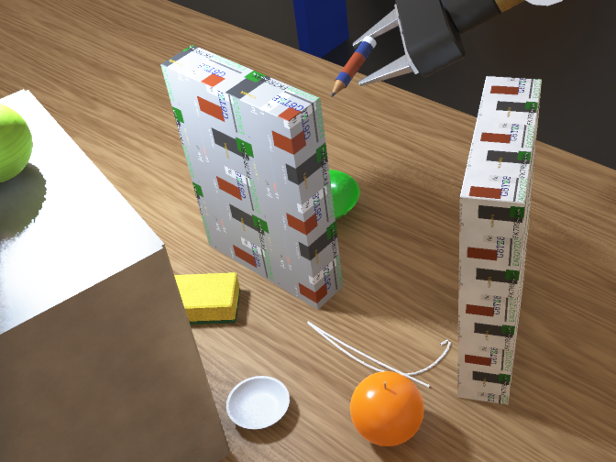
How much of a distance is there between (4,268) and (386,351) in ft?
1.61

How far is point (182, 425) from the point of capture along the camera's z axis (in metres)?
0.90

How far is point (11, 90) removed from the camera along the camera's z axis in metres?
1.62

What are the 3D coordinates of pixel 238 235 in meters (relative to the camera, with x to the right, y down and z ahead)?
(-0.094, 0.006, 1.157)

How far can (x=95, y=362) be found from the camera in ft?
2.56

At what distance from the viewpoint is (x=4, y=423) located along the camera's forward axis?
754 millimetres

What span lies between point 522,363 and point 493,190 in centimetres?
32.3

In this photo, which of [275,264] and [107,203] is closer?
[107,203]

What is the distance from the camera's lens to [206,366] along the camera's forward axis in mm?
1079

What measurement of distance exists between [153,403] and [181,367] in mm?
47

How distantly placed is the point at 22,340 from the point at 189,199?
62.6cm

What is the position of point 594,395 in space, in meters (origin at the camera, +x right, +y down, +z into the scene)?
(0.334, 0.192, 0.981)

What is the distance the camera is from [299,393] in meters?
1.03

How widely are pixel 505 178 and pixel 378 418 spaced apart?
0.30 m

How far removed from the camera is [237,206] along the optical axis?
1.11 metres

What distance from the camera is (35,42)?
5.713 ft

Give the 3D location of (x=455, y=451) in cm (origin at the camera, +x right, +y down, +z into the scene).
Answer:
(16.5, 24.8, 94.9)

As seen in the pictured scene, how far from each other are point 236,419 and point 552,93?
1.82 metres

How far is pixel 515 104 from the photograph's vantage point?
34.70 inches
